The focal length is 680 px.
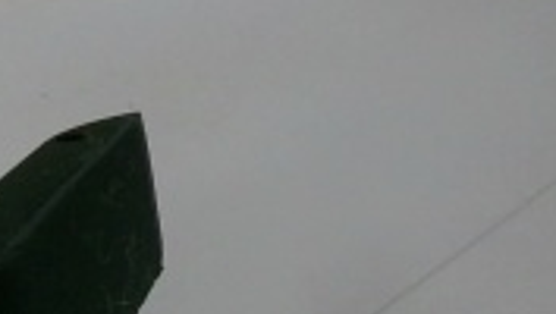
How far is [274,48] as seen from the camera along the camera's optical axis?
1.091 ft

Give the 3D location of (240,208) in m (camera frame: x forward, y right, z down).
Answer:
(0.261, -0.013, 0.020)

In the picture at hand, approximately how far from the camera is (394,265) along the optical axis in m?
0.244

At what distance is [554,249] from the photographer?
252mm

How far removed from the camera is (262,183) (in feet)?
0.889

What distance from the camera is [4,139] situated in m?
0.283

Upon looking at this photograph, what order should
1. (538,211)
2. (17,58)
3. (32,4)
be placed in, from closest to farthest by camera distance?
(538,211)
(17,58)
(32,4)

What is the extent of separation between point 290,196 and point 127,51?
11.0 cm

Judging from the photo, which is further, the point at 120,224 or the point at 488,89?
the point at 488,89

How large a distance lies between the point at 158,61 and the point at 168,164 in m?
0.065

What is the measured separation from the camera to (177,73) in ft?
1.036

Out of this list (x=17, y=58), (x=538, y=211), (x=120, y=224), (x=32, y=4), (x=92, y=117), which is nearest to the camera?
(x=120, y=224)

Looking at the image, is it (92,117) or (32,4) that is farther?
(32,4)

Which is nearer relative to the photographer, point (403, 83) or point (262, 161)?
point (262, 161)

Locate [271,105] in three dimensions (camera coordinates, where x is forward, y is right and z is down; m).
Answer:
(0.305, -0.001, -0.022)

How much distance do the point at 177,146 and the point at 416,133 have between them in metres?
0.100

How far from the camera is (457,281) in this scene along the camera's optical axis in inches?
9.44

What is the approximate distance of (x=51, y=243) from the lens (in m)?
0.077

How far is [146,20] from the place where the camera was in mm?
344

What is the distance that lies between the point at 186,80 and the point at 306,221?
94 millimetres

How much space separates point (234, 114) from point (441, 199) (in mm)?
95

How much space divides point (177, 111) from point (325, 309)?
113 mm

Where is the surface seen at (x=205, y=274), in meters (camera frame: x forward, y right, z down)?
(0.240, -0.024, 0.041)
